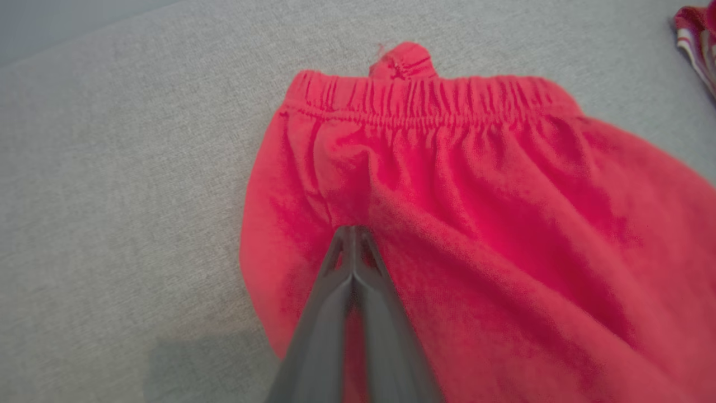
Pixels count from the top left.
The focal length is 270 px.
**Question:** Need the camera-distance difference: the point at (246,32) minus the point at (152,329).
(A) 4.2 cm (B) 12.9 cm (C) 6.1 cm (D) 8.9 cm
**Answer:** A

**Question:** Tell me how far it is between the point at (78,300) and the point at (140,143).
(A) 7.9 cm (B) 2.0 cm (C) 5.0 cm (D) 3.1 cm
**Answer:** A

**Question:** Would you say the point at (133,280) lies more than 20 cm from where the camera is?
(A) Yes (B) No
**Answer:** B

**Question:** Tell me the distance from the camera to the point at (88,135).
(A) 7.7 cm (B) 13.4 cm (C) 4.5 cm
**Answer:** B

